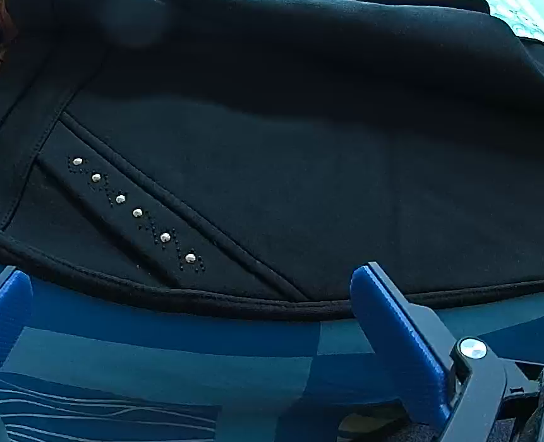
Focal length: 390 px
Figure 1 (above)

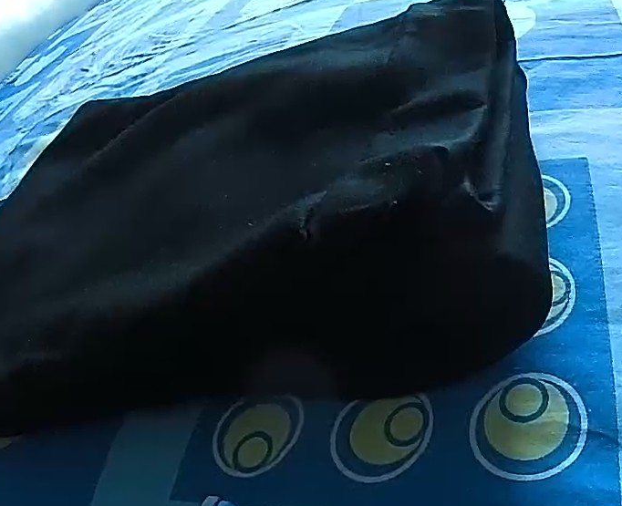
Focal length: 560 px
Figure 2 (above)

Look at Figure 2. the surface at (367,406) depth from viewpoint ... 17.4cm.
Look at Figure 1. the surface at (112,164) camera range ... 20.1cm.
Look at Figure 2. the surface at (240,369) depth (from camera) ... 19.9cm.
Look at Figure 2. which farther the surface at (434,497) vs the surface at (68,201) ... The surface at (68,201).
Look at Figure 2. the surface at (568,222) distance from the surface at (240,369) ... 13.5cm.
